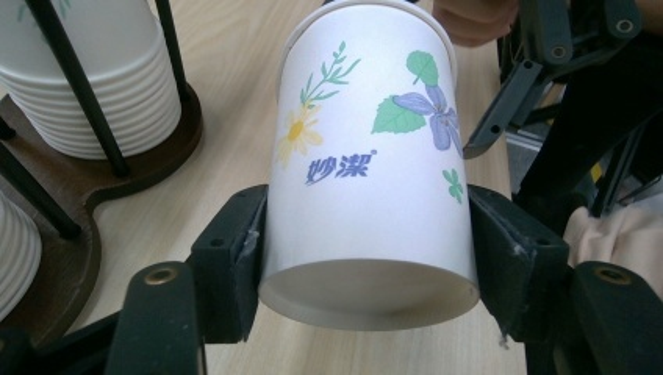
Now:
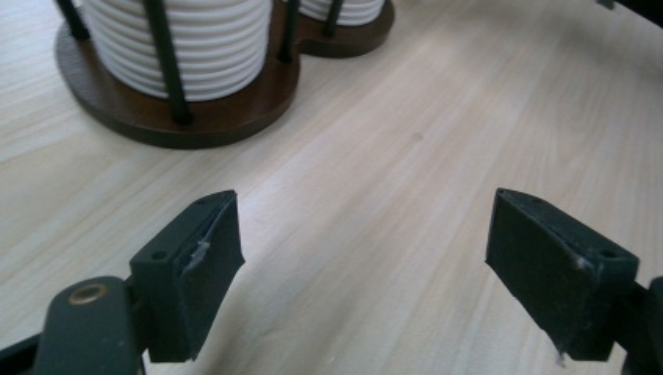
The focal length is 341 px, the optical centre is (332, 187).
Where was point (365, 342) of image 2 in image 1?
out of view
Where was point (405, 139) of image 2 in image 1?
hidden
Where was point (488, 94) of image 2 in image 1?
hidden
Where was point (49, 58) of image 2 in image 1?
out of view
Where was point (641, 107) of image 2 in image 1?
[474, 98]
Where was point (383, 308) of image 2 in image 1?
out of view
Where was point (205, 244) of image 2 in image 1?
on the gripper
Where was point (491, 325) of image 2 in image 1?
out of view
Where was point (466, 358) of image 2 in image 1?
out of view
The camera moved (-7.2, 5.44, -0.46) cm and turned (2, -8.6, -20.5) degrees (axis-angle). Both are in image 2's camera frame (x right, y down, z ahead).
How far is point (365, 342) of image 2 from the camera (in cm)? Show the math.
Same point in image 1: out of view, so can't triangulate
Estimated depth ≈ 12.3 cm
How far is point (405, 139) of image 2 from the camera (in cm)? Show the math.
Same point in image 1: hidden, so can't triangulate
Estimated depth ≈ 18.4 cm
